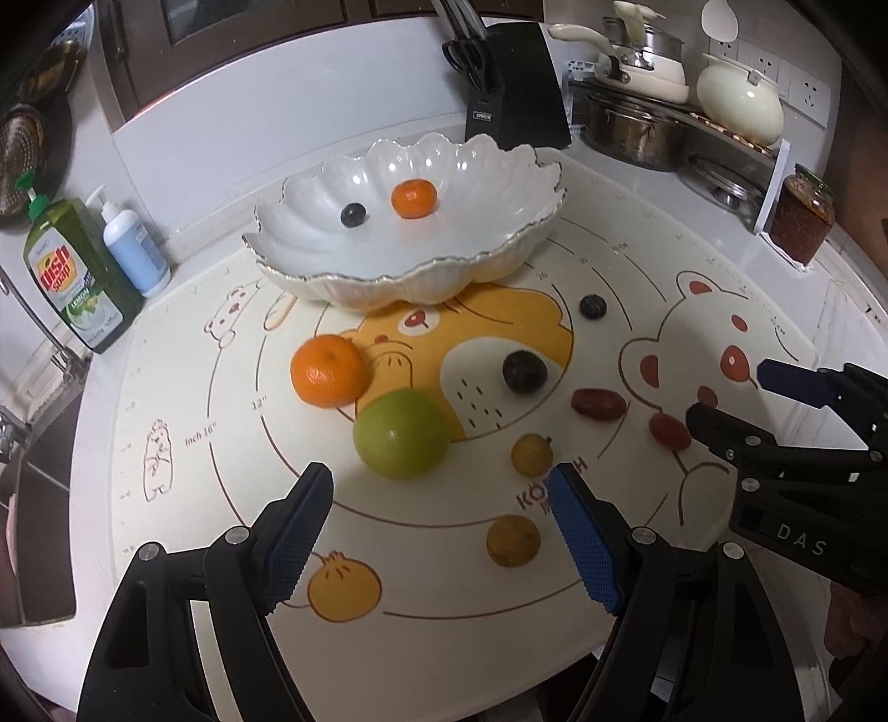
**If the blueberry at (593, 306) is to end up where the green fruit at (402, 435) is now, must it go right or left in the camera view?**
Left.

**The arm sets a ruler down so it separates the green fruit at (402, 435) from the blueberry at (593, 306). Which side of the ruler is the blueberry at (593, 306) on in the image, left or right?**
Right.

